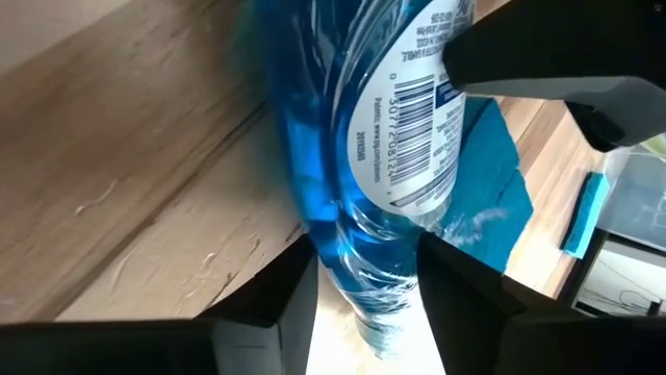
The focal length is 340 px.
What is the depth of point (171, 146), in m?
0.083
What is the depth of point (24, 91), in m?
0.063
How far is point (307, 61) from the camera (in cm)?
7.3
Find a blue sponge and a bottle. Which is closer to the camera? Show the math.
Blue sponge: pixel (595, 188), depth: about 39.7 cm
Bottle: pixel (368, 103), depth: about 7.4 cm
Compare the depths: 7.4 < 39.7
Closer: bottle
